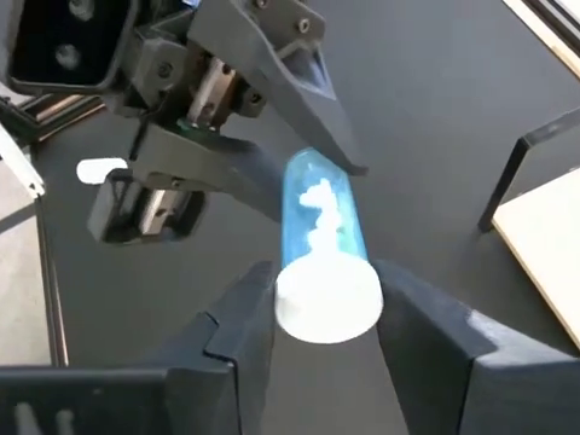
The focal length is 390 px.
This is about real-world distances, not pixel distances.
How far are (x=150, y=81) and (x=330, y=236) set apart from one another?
10.6cm

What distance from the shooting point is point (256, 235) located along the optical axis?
1.586 ft

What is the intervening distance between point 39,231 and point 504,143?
642mm

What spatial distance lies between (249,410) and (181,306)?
17.04 inches

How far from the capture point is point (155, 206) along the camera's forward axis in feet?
0.63

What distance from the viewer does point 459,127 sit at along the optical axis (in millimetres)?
459

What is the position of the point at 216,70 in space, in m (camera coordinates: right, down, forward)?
(-0.030, -0.060, 0.162)

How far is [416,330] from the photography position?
0.08m

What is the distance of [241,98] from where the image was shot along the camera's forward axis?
0.600ft

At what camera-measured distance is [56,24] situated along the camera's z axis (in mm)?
135

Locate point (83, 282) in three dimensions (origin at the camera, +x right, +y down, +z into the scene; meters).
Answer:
(-0.277, 0.087, 0.531)

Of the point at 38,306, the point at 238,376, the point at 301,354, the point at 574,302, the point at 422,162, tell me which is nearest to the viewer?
the point at 238,376

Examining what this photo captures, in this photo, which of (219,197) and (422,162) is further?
(219,197)

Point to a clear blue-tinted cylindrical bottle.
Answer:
(322, 247)

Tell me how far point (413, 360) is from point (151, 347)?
1.490ft

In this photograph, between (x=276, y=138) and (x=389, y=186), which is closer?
(x=389, y=186)

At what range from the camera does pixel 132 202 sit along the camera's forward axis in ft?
0.64

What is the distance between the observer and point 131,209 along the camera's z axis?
7.71 inches
